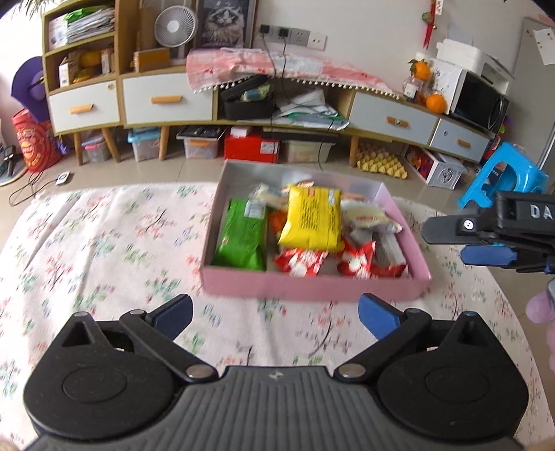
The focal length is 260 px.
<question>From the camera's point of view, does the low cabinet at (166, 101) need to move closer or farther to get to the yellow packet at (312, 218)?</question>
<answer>closer</answer>
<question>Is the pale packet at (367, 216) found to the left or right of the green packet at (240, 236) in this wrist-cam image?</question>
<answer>right</answer>
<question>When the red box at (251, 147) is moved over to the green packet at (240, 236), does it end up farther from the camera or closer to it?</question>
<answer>closer</answer>
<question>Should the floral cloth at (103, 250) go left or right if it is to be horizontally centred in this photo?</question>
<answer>right</answer>
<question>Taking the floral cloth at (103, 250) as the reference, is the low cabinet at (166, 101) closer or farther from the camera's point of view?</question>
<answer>farther</answer>
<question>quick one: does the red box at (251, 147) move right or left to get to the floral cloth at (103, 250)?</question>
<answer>left</answer>
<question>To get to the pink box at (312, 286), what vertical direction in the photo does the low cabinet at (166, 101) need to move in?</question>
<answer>down</answer>
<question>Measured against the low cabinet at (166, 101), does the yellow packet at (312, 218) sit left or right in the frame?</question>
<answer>right</answer>
